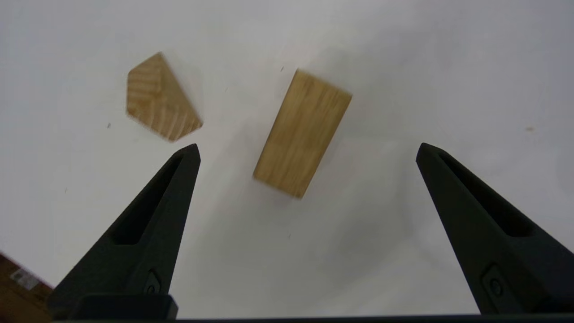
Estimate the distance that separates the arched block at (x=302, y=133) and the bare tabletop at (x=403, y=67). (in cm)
6.8 cm.
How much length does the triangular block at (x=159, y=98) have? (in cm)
4.7 cm.
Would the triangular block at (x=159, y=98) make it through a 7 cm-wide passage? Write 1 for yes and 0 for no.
1
